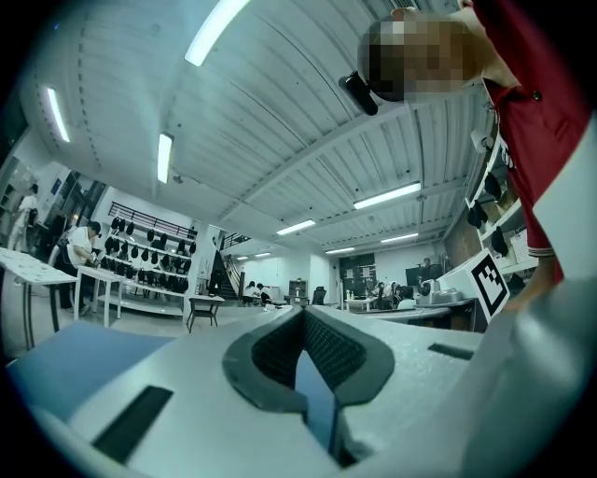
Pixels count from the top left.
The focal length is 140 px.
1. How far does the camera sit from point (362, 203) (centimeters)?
Somewhere near 243.4 centimeters.
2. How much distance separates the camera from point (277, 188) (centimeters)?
I'd say 281.9 centimeters.
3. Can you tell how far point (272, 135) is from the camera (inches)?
67.9 inches, roughly.
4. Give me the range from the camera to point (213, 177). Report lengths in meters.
2.485 meters from the camera.
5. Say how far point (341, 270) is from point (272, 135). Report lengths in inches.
Somewhere around 197.9 inches.
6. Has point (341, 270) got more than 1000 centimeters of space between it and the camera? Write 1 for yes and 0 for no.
0
